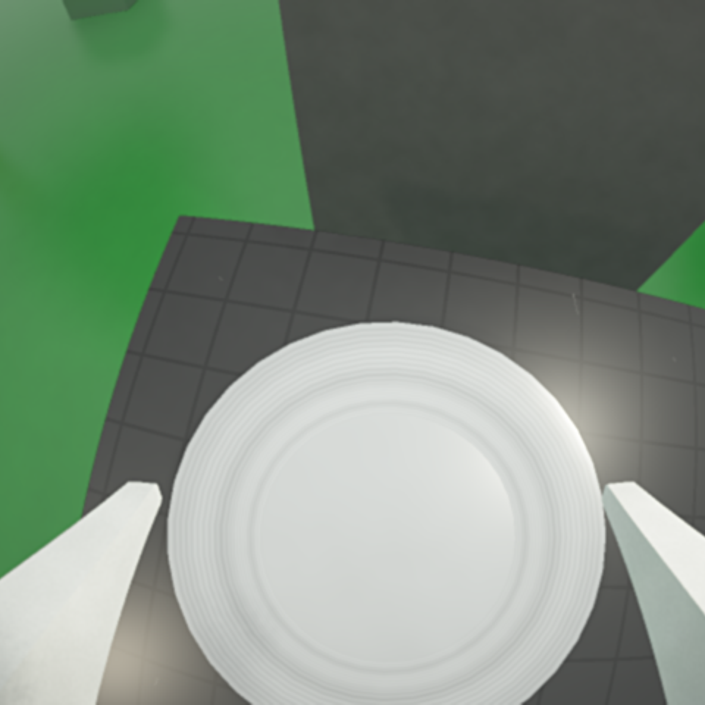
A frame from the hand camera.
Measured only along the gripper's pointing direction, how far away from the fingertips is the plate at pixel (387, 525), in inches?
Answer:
To be level with the plate at pixel (387, 525), the gripper must still advance 4.9 inches.
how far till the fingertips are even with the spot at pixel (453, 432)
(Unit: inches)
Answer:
To be level with the spot at pixel (453, 432), the gripper must still advance 6.5 inches.
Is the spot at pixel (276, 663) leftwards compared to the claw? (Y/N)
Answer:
Y.
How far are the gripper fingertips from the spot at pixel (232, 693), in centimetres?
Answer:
Measured at the fingertips, my distance to the spot at pixel (232, 693) is 23.9 centimetres.
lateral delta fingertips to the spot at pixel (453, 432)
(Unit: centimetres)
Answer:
Seen from the wrist camera, the spot at pixel (453, 432) is offset from the fingertips by 4.4 centimetres right.
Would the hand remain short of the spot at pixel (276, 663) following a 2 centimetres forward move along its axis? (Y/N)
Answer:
Y.
